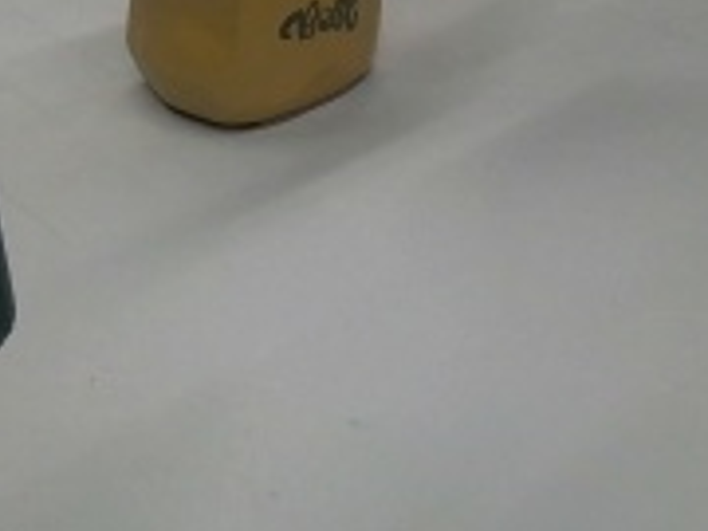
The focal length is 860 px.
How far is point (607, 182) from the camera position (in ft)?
0.827

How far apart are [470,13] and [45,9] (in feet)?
0.556

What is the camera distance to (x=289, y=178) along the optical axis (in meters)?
0.249

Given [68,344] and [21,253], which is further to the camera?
[21,253]

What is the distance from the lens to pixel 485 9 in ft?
1.138

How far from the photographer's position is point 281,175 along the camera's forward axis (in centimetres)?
25.0

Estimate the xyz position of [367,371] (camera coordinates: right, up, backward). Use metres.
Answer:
(0.003, -0.023, -0.193)

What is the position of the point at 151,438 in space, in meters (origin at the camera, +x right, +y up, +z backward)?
(-0.041, -0.035, -0.177)

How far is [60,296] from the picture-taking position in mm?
209

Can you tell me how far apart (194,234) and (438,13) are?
0.542ft

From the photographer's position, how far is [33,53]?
0.306 meters

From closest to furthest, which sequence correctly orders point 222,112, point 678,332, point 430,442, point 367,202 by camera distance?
point 430,442
point 678,332
point 367,202
point 222,112

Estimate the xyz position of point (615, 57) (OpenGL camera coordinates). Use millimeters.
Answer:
(99, 79, -316)

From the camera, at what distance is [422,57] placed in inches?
12.29

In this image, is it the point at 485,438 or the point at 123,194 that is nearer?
the point at 485,438

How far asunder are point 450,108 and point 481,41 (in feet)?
0.178

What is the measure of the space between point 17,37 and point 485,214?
19.3 cm

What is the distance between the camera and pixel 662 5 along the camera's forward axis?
354 mm

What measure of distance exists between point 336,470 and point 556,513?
1.71 inches

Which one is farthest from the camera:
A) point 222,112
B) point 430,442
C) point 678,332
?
point 222,112

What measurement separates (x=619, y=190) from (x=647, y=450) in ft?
0.313

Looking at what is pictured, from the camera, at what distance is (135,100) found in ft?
0.924
